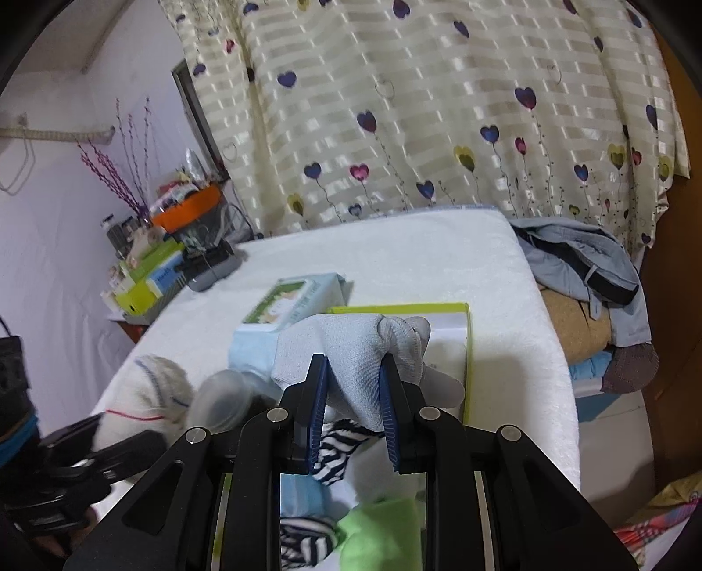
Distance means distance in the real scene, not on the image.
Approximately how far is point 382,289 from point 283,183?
0.51 meters

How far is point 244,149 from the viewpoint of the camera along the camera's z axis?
1.994ft

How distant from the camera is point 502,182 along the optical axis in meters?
0.56

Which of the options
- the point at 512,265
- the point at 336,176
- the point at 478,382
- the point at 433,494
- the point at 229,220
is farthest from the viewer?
the point at 229,220

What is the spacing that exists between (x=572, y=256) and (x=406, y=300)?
409 millimetres

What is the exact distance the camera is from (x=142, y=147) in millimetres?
762

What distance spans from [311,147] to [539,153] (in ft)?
2.00

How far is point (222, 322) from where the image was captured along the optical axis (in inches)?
17.01

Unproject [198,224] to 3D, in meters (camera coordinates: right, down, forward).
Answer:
(-0.539, -0.251, 0.841)

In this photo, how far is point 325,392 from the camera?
0.10 m

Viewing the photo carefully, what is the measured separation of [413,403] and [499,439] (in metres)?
0.03

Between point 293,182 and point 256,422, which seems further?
point 293,182

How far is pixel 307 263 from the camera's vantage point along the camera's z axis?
48.9cm

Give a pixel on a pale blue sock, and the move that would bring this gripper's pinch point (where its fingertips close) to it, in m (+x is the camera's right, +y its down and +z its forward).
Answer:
[346,351], offset (-0.002, -0.012, -0.016)

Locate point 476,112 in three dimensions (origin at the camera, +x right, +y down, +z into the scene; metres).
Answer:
(0.294, -0.420, 0.467)

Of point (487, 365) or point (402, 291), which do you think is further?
point (402, 291)

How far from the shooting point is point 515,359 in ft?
0.68

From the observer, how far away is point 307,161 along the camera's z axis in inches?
25.63
